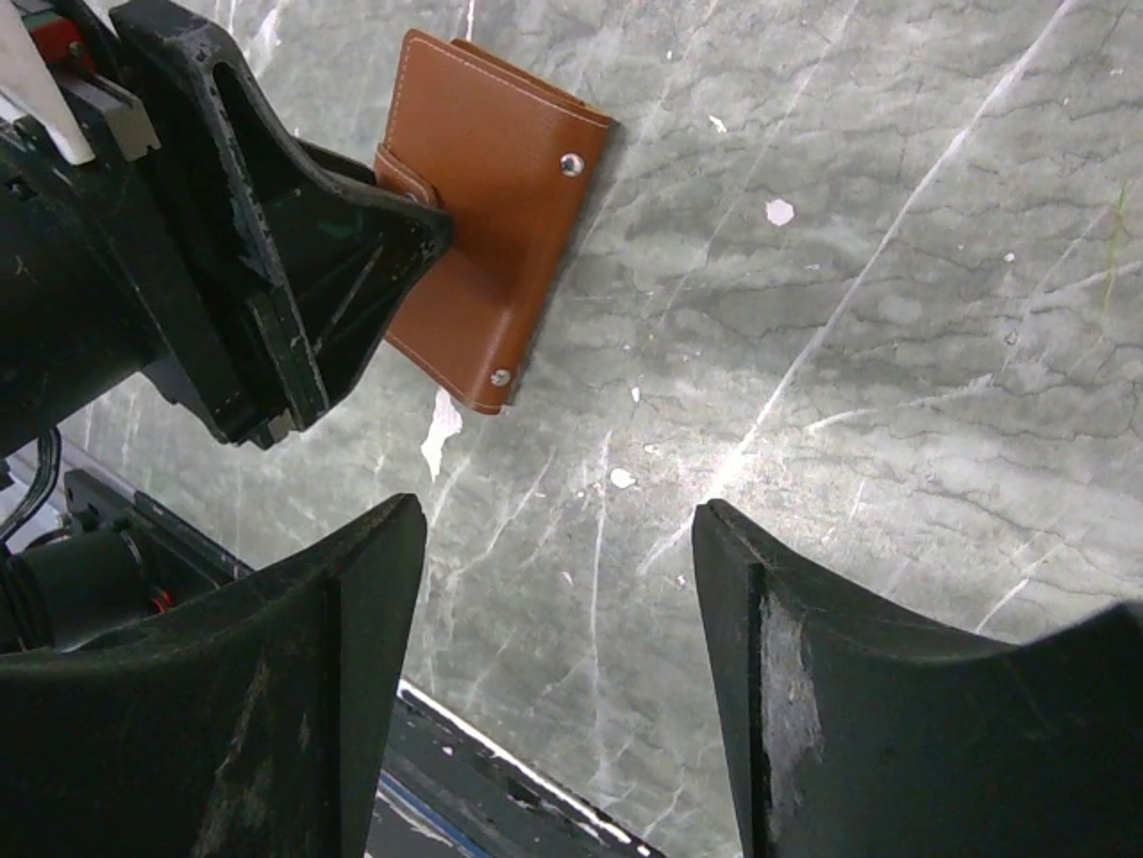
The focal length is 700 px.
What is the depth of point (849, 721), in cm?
6.4
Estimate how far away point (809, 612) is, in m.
0.08
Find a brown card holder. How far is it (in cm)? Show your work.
Location: (486, 143)
Edge pixels: (407, 354), (514, 66)
Apparent size = √((514 − 407)² + (354 − 66)²) = 307 px
Physical size ≈ 10.4 cm
Distance = focal length × physical size ÷ apparent size = 700 × 10.4 ÷ 307 = 23.7 cm
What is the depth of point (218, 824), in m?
0.07
